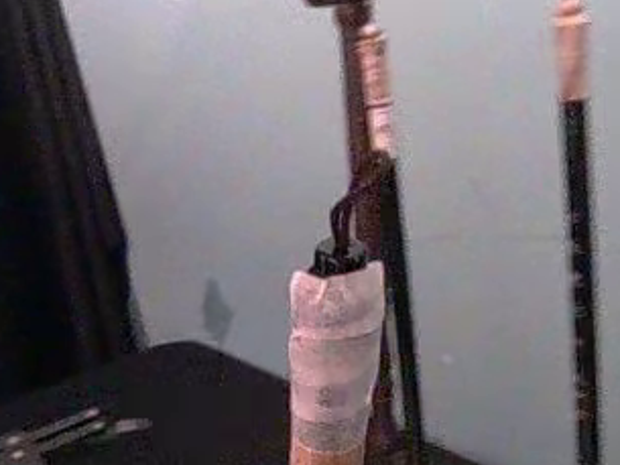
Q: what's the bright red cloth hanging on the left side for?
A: that cloth is black, not red
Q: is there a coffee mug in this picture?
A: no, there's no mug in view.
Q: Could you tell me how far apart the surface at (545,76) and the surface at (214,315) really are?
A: approx. 495 mm
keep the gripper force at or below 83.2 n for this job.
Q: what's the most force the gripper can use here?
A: 83.2 n
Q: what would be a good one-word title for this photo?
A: handles
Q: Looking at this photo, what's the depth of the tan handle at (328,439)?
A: approx. 120 mm
